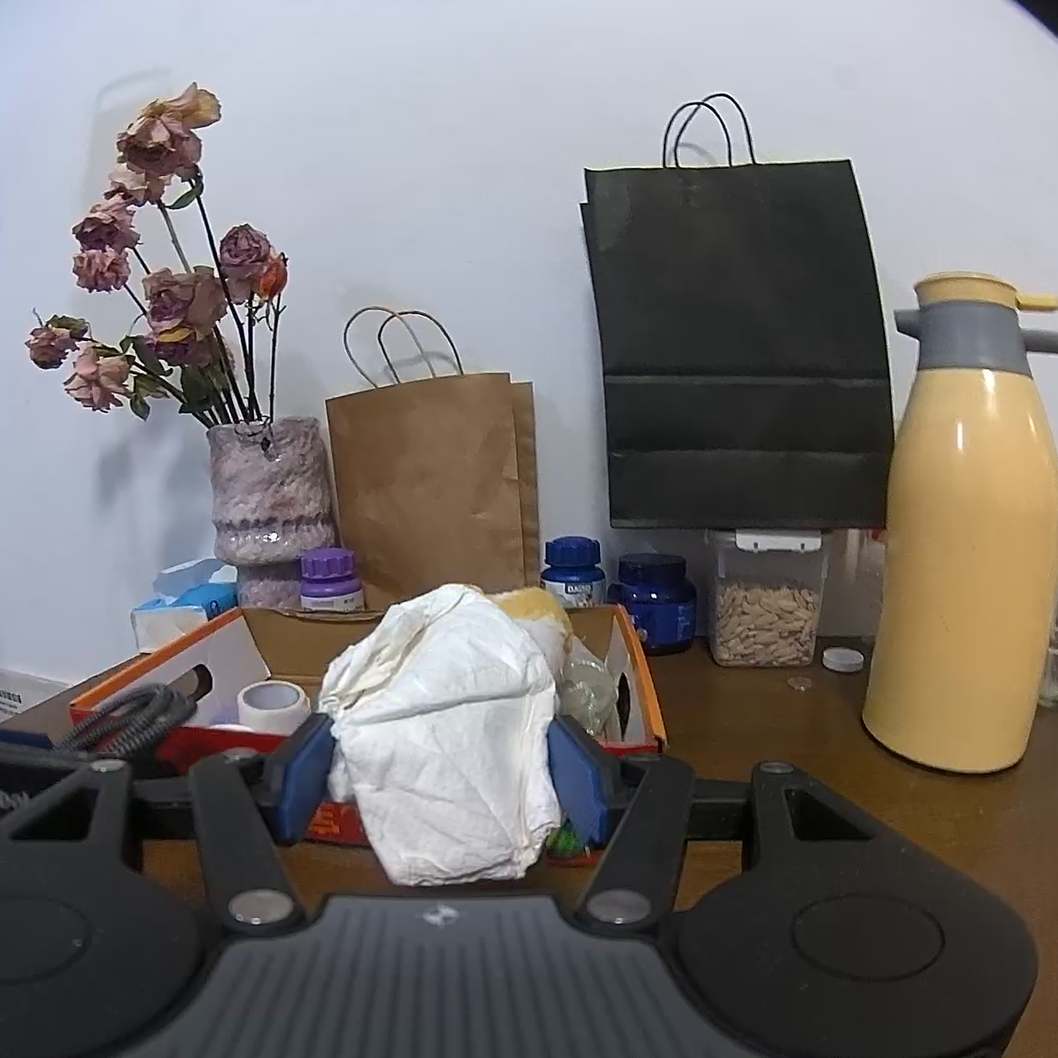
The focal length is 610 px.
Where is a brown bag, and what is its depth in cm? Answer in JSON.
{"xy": [433, 485], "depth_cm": 57.5}
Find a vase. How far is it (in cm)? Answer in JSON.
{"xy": [270, 485], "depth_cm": 58.6}
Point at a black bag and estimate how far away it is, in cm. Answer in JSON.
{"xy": [737, 346], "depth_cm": 42.9}
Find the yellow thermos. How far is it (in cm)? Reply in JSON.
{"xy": [966, 567], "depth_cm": 25.8}
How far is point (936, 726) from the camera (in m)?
0.279
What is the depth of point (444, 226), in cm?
58.1
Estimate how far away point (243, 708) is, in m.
0.406
